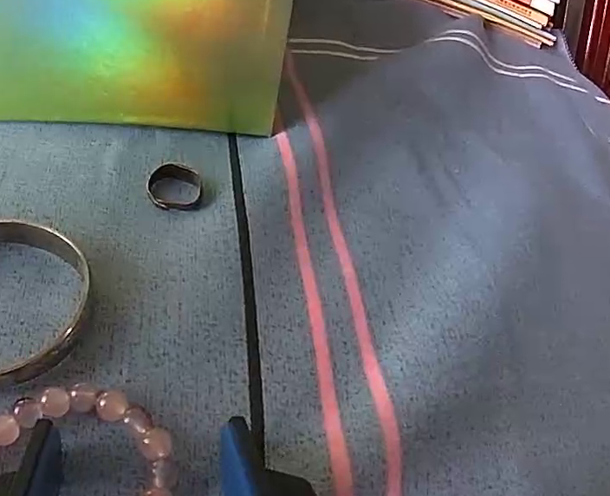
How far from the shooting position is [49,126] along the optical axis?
0.198 meters

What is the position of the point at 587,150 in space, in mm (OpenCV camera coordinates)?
(179, -61, 293)

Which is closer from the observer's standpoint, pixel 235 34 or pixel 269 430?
pixel 269 430

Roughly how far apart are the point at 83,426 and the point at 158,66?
0.132 meters

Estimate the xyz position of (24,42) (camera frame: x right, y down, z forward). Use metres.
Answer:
(-0.099, -0.080, 0.169)

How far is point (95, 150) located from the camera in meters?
0.191

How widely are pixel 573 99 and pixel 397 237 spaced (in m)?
0.251

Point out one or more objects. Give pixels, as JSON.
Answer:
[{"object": "pink bracelet", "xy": [65, 408]}]

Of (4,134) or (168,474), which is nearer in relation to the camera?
(168,474)

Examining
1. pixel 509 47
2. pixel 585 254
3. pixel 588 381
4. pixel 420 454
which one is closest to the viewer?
pixel 420 454

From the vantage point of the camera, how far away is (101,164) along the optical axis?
187 mm

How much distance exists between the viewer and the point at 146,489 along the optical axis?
4.34 inches

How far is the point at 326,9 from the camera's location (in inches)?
12.88

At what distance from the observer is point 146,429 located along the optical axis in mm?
120

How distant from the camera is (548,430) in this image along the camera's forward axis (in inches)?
5.89

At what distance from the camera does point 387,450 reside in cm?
13.3

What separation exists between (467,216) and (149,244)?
12.6 centimetres

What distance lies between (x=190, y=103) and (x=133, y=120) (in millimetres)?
24
